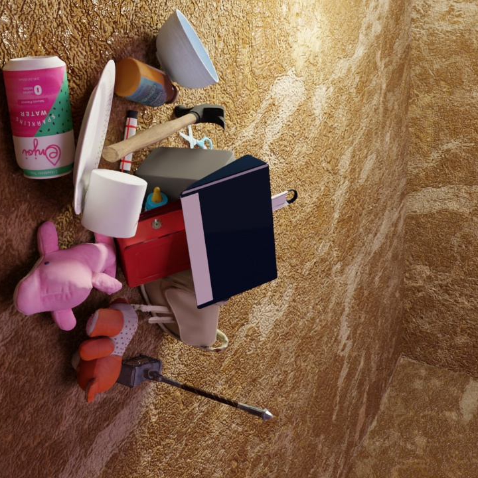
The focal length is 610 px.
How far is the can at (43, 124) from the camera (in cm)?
88.6
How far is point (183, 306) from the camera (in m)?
1.168
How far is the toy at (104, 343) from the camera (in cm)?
108.3
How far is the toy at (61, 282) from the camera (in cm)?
99.0
